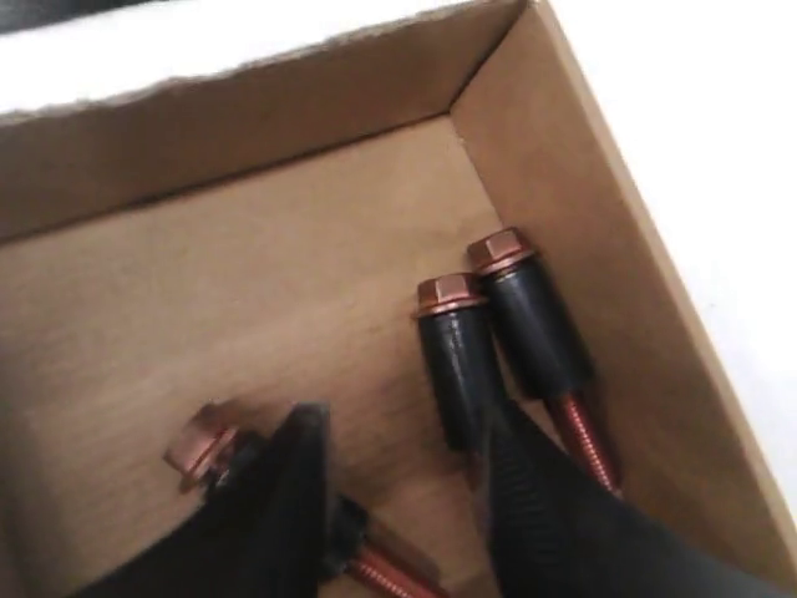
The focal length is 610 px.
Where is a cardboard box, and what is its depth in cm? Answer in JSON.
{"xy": [226, 236], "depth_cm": 16.3}
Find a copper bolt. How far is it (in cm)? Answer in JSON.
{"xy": [201, 451], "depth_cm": 13.9}
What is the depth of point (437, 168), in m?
0.183
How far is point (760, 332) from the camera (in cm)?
20.6
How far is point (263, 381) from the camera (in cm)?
15.9
